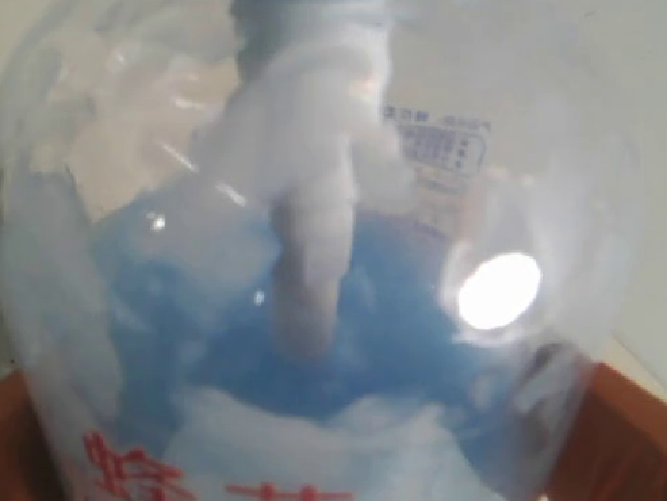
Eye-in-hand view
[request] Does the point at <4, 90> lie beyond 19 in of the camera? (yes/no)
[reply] no
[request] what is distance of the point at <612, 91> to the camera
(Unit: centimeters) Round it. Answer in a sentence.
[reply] The range from the camera to the point at <612, 91> is 36 cm.
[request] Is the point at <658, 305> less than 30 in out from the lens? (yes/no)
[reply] yes
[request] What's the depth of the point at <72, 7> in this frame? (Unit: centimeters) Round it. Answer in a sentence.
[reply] From where the picture was taken, the point at <72, 7> is about 32 cm away.
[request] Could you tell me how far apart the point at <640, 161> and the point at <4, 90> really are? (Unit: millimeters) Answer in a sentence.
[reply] The Euclidean distance from the point at <640, 161> to the point at <4, 90> measures 323 mm.
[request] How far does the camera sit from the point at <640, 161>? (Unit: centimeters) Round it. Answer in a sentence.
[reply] The point at <640, 161> sits 37 cm from the camera.
